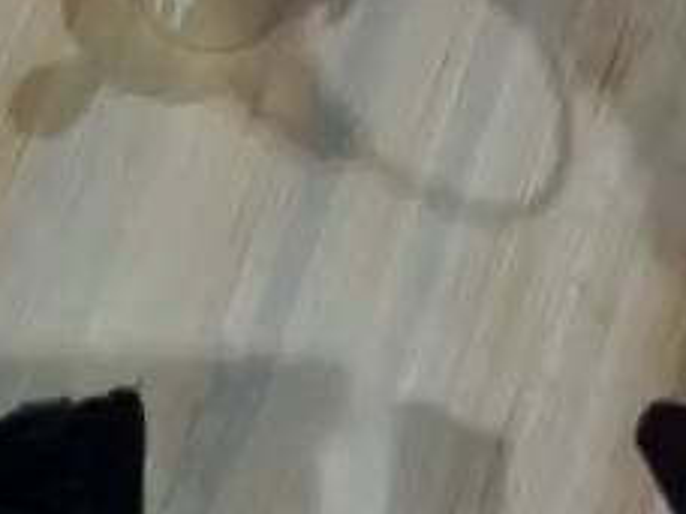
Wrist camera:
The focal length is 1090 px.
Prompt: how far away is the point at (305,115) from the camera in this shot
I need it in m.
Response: 0.424 metres

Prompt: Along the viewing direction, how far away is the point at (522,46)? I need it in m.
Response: 0.450 metres

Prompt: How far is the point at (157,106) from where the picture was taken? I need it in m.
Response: 0.411 metres

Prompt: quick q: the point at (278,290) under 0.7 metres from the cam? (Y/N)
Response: Y

